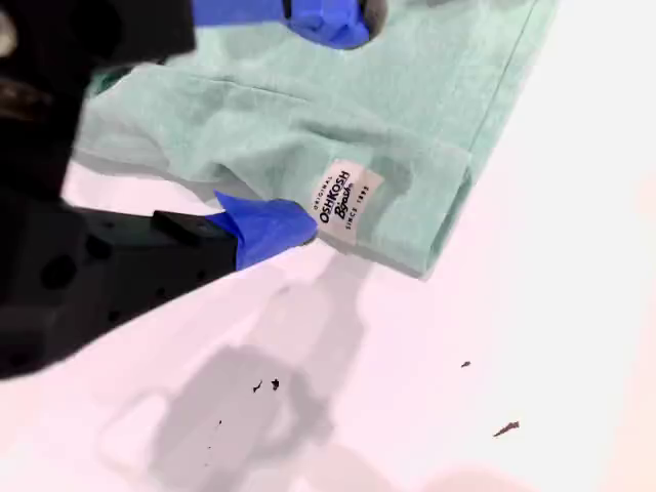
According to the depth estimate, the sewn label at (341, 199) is 14.0 cm from the camera.
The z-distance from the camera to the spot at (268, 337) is 14.6 cm.
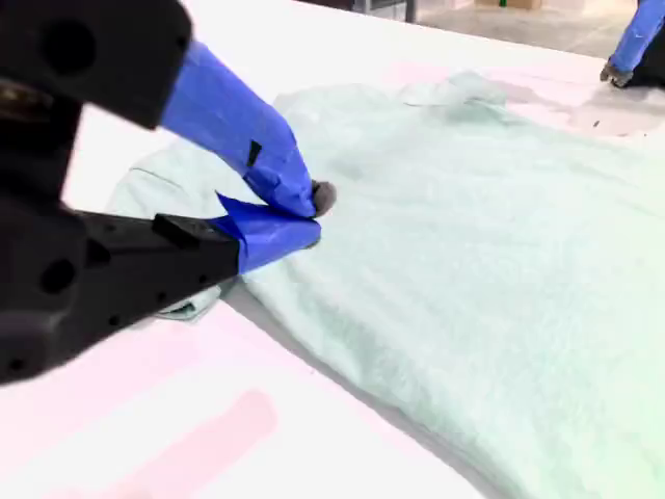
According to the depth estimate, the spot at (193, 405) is 13.6 cm from the camera.
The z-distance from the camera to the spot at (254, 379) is 14.4 cm.
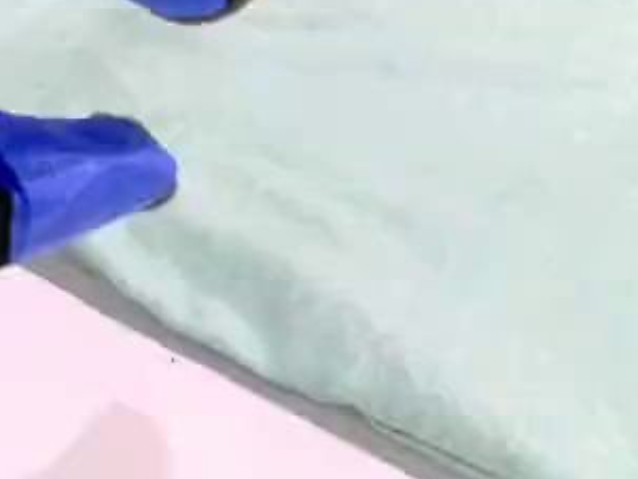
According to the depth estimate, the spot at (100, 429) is 14.3 cm from the camera.
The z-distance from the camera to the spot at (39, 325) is 15.8 cm.
